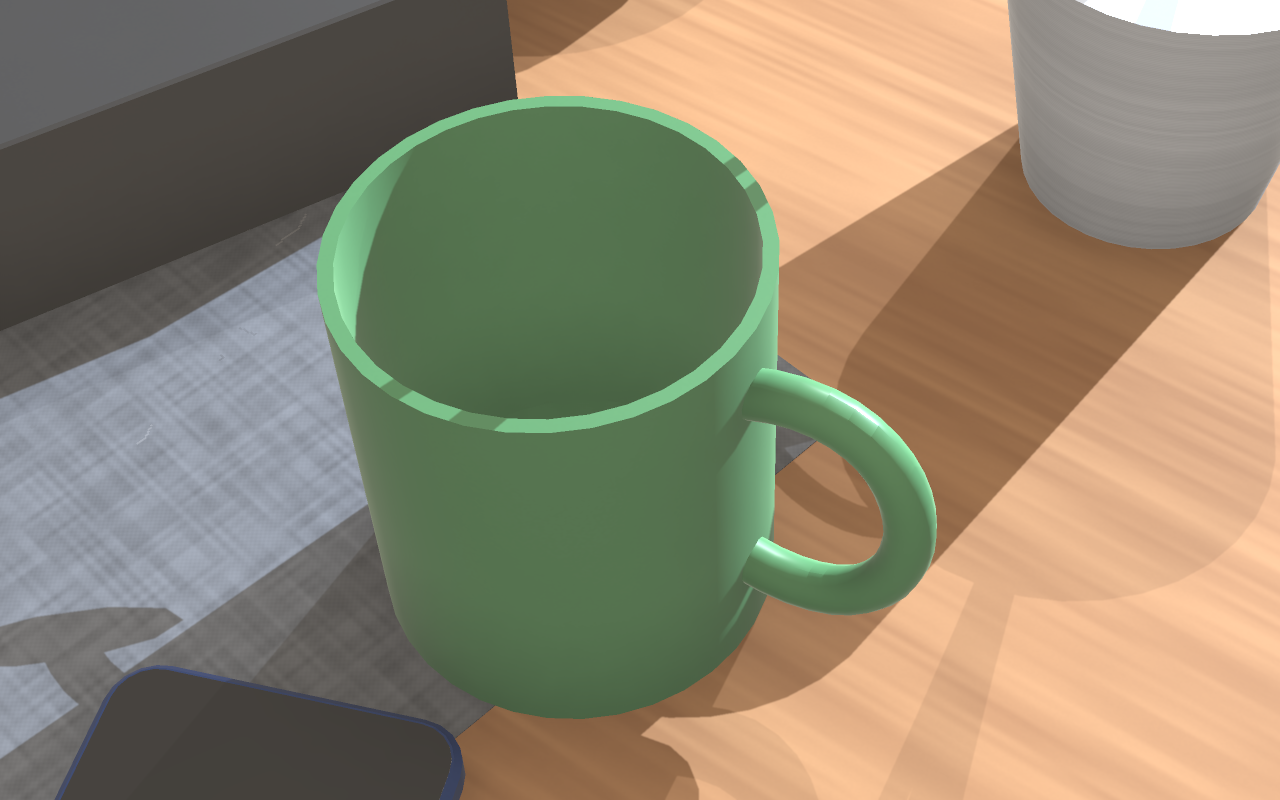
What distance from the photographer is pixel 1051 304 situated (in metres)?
0.478

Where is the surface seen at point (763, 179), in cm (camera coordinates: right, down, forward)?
(3.1, -5.5, 50.8)

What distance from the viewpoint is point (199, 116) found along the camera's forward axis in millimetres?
471

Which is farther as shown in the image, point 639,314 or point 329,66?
point 329,66

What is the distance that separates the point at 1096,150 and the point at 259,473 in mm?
204

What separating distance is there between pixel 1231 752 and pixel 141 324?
0.874ft

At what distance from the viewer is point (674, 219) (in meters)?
0.404

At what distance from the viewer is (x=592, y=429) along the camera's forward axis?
0.340m

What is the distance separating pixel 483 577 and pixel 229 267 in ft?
0.505

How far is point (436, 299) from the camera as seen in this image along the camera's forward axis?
0.417 meters

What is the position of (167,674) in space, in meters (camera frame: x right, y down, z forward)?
(-0.096, 0.056, 0.412)

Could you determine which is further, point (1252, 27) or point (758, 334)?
point (1252, 27)

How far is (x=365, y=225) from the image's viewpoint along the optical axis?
0.383 metres

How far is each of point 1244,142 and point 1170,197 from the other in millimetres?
22

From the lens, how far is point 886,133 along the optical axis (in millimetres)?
517

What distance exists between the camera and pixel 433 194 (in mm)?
397

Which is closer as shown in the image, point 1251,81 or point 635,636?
point 635,636
